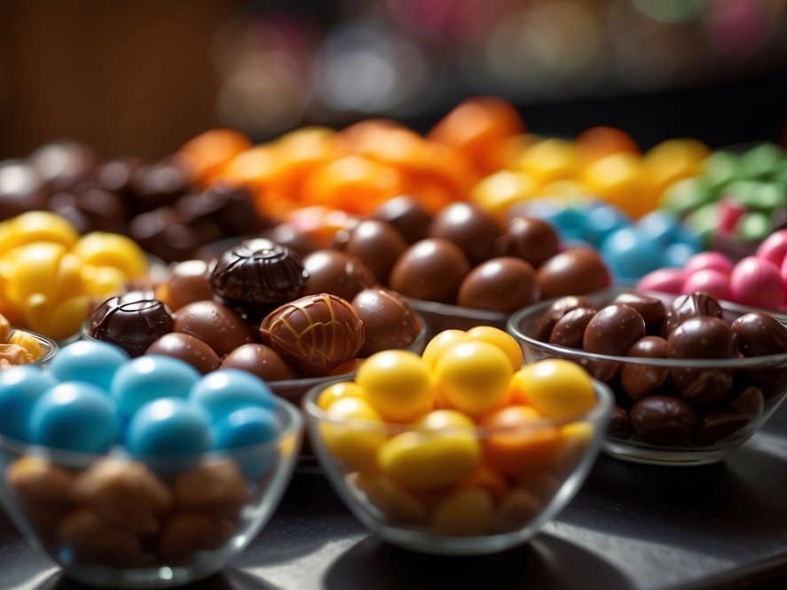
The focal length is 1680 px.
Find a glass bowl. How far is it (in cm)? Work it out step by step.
Location: (139, 502)
Edges: (0, 502), (278, 499)
Apparent size = √((278 - 0)² + (502 - 499)²) = 278 px
Physical size ≈ 8.2 cm
Distance = focal length · physical size / apparent size = 1680 · 8.2 / 278 = 49.6 cm
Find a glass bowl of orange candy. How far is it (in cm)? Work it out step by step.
Location: (459, 443)
Edges: (317, 451), (605, 429)
Apparent size = √((605 - 317)² + (451 - 429)²) = 289 px
Physical size ≈ 9.0 cm
Distance = focal length · physical size / apparent size = 1680 · 9.0 / 289 = 52.3 cm
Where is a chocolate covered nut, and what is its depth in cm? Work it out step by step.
Location: (315, 333)
Edges: (260, 329), (365, 334)
Apparent size = √((365 - 260)² + (334 - 329)²) = 105 px
Physical size ≈ 3.7 cm
Distance = focal length · physical size / apparent size = 1680 · 3.7 / 105 = 59.2 cm
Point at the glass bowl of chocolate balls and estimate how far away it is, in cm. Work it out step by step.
Location: (264, 315)
Edges: (93, 315), (419, 318)
Apparent size = √((419 - 93)² + (318 - 315)²) = 326 px
Physical size ≈ 11.9 cm
Distance = focal length · physical size / apparent size = 1680 · 11.9 / 326 = 61.3 cm
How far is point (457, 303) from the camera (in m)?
0.719
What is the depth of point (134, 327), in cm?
60.8
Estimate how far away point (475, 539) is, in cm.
52.9
